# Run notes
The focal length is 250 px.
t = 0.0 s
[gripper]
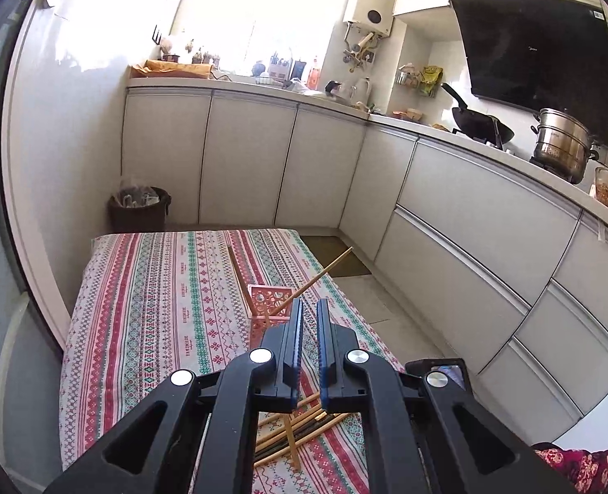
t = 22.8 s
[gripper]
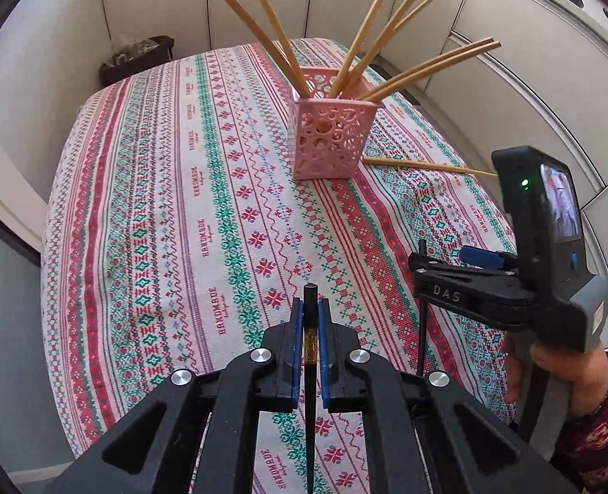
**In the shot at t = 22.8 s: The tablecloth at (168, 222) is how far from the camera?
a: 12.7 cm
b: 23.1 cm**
b

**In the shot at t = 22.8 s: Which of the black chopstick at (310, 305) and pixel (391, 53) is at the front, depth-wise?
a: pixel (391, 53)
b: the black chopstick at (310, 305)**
b

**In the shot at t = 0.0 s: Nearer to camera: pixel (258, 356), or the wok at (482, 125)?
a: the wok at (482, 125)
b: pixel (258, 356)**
b

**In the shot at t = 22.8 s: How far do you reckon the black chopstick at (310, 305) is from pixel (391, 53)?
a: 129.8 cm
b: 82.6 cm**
a

